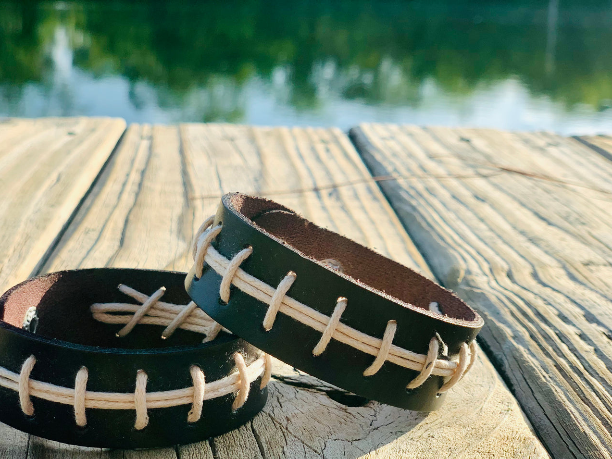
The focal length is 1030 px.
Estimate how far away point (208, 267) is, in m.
0.240
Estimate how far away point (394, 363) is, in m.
0.228
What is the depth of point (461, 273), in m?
0.325
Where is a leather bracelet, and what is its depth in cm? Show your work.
Pixel: (331, 305)
Edge pixels: (196, 239), (467, 370)
Span in pixels = √((467 - 196)² + (370 - 239)²) = 301 px
True span ≈ 6.7 cm
Distance = focal length · true span / span in pixels = 1030 · 6.7 / 301 = 22.9 cm
